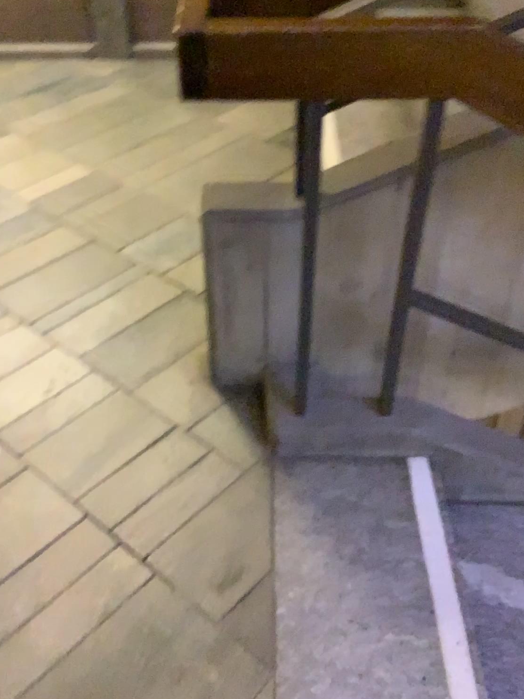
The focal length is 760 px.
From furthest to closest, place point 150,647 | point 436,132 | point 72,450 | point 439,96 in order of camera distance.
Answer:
point 72,450
point 436,132
point 150,647
point 439,96

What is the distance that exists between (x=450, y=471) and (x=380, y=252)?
1.77 feet

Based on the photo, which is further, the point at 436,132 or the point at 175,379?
the point at 175,379

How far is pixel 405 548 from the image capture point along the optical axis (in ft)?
5.04

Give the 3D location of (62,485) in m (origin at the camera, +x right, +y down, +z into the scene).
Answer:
(-0.44, 0.30, 1.66)

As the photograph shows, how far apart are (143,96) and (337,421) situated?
2.18m

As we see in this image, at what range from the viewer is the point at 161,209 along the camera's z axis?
2583mm

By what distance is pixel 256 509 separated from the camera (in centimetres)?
162

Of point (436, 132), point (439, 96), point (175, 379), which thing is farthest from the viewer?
point (175, 379)

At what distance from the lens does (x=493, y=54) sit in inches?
46.8

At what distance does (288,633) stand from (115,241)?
1.45 m

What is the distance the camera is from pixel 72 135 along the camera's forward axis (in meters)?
3.05

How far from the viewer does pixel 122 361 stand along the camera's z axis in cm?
198

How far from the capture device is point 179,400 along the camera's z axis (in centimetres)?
187

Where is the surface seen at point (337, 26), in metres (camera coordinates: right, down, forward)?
(0.12, -0.51, 1.17)

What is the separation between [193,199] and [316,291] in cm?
105

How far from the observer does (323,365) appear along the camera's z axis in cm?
184

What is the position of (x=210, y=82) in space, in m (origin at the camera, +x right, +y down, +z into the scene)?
(-0.08, -0.42, 1.18)

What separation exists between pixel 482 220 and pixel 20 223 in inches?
62.6

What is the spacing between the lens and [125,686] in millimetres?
1317

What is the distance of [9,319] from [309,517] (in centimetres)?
106

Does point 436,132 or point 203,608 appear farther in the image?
point 436,132

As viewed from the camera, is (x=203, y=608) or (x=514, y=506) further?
(x=514, y=506)
